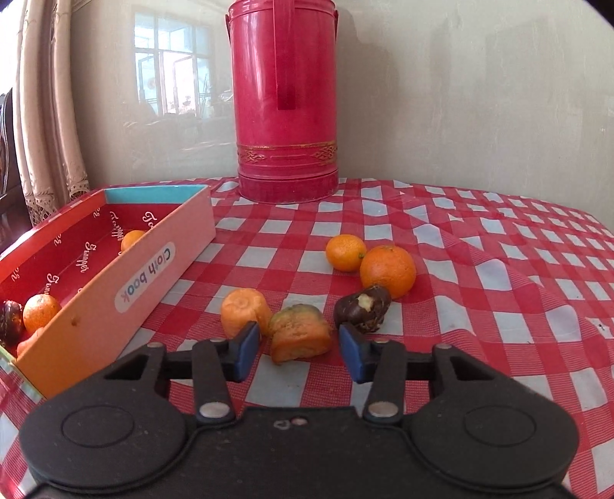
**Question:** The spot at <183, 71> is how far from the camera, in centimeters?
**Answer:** Somewhere near 43.5 centimeters.

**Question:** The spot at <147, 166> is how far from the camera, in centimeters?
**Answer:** Somewhere near 55.3 centimeters.

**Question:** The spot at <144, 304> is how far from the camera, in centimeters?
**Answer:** Somewhere near 18.7 centimeters.

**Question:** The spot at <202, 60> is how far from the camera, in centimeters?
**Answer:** Somewhere near 41.9 centimeters.

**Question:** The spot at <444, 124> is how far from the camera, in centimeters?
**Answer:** Somewhere near 41.0 centimeters.

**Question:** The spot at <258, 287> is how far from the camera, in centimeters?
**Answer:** Somewhere near 22.6 centimeters.

